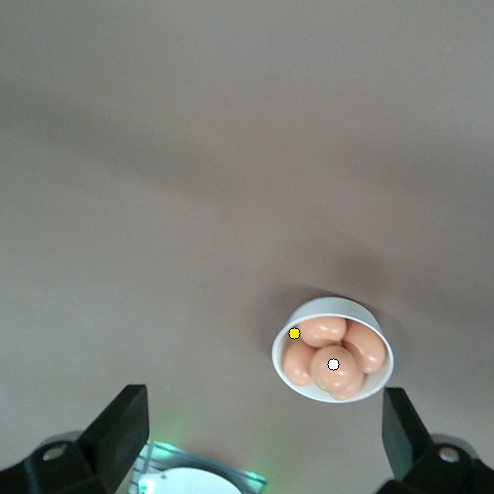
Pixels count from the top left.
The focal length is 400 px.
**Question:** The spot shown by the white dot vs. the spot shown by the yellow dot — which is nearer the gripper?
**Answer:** The spot shown by the white dot

